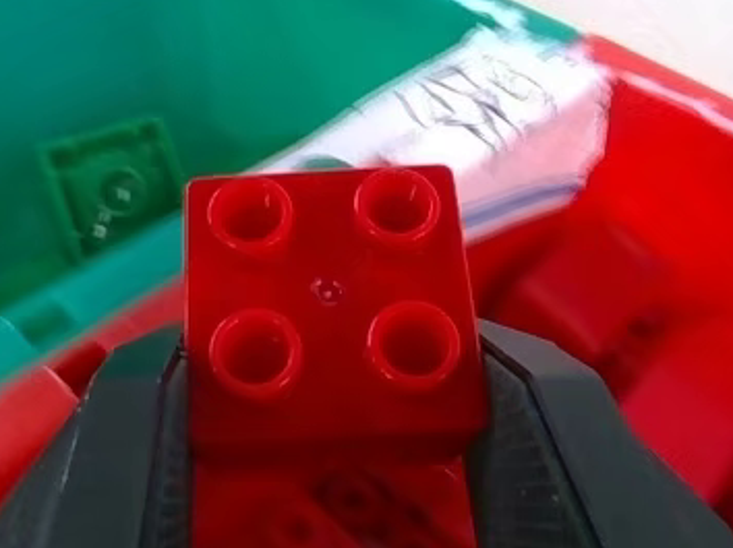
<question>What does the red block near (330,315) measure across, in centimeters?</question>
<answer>Probably around 3.1 cm.</answer>
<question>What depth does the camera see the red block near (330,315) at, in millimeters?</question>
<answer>Estimated at 89 mm.</answer>
